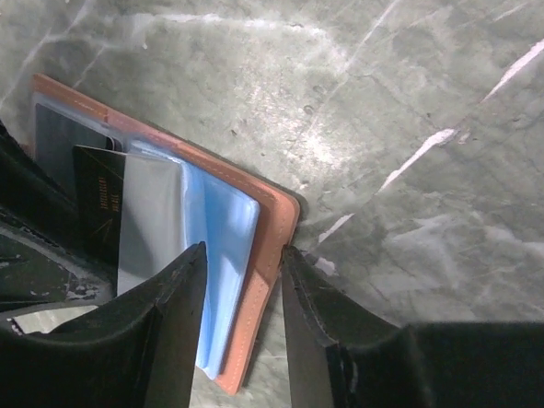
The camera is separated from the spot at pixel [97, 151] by 173 mm.
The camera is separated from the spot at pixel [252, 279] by 162 mm.
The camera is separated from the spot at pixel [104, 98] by 183 mm.
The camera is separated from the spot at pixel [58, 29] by 186 mm.
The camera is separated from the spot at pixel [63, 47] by 188 mm.
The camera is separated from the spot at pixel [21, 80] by 213 mm.
